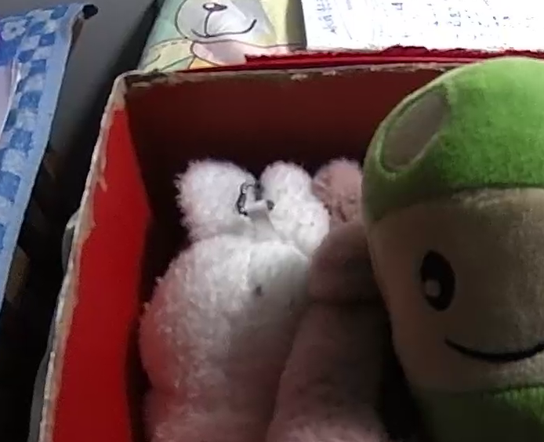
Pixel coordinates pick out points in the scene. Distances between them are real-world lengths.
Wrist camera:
the spot at pixel (94, 396) distance from the spot at pixel (202, 357)	1.5 in
the spot at pixel (193, 0) distance from the spot at pixel (465, 242)	16.8 in
the spot at pixel (334, 363) distance from the spot at pixel (506, 252)	2.4 in
the spot at pixel (506, 252) z-depth	4.6 in
the spot at pixel (202, 357) distance to camera	7.2 in
closer to camera (the spot at pixel (334, 363) vs the spot at pixel (207, 314))	The spot at pixel (334, 363)
